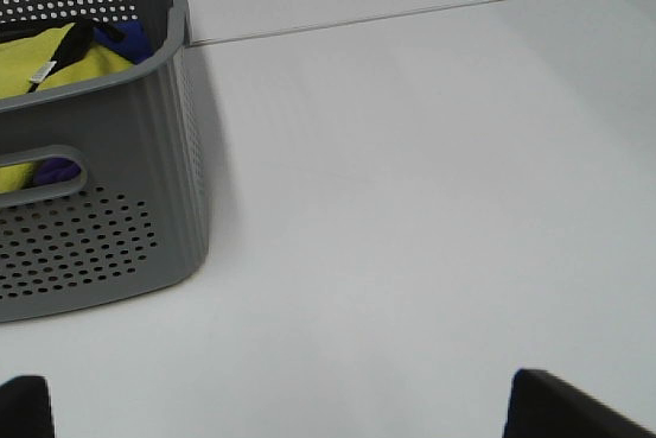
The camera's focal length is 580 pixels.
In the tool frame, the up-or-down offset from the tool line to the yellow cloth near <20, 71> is 1.8in up.
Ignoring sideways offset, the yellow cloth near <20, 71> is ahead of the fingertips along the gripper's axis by 15.3in.
